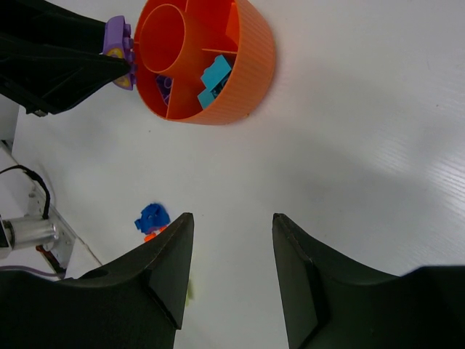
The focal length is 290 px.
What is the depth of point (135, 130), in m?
0.47
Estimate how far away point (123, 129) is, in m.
0.49
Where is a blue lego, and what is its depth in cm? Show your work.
Location: (155, 218)
Opposite edges: (145, 207), (156, 229)
Size in pixels = √((156 - 145)² + (229 - 207)²) = 25 px
Actual size ≈ 4.0 cm
Distance from the camera = focal length × actual size / size in pixels = 290 × 4.0 / 25 = 46.4 cm
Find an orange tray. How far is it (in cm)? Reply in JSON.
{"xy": [241, 29], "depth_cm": 24.9}
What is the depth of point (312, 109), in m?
0.31
